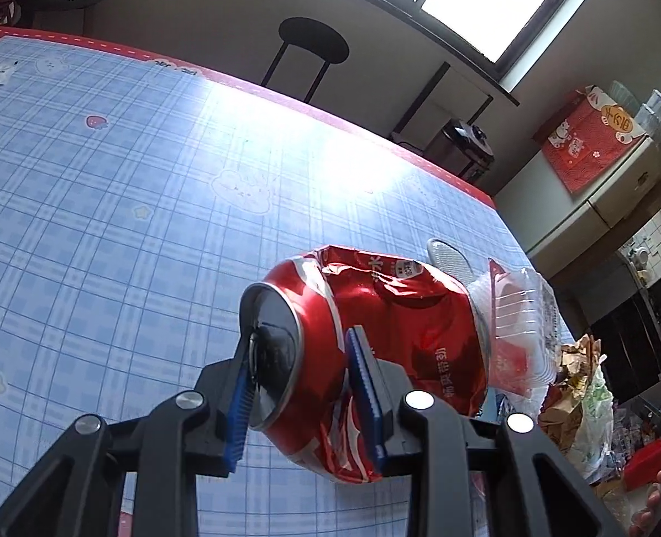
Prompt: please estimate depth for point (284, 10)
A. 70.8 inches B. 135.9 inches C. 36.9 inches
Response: C. 36.9 inches

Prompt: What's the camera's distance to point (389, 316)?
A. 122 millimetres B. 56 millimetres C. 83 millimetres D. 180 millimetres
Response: A. 122 millimetres

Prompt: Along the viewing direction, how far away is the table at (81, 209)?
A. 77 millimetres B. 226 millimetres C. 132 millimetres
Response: B. 226 millimetres

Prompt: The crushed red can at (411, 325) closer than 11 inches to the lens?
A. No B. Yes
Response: B. Yes

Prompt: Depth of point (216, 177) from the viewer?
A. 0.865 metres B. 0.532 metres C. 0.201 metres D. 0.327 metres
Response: D. 0.327 metres

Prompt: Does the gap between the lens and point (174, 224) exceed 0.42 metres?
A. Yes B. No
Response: B. No

